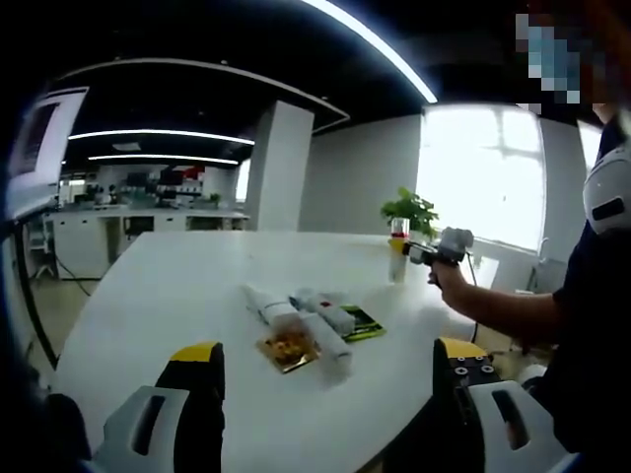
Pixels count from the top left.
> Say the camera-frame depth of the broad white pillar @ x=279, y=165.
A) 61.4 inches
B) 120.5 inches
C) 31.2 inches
B
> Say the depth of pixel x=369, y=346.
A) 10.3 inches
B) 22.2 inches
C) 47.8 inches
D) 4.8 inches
A
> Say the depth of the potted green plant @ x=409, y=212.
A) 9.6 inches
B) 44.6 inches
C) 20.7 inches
B
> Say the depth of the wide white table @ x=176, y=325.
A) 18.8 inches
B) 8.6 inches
B
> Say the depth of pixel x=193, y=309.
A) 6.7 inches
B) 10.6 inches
B
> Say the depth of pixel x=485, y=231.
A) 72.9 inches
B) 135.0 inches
A
